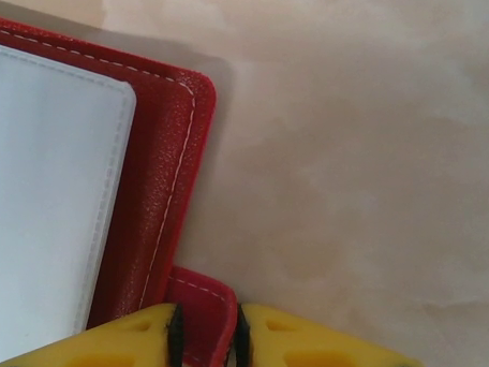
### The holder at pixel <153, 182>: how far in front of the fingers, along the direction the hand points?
0.006 m

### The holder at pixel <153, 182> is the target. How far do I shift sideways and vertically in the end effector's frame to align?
left 0.011 m, up 0.032 m

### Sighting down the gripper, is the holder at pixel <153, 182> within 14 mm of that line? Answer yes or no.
no

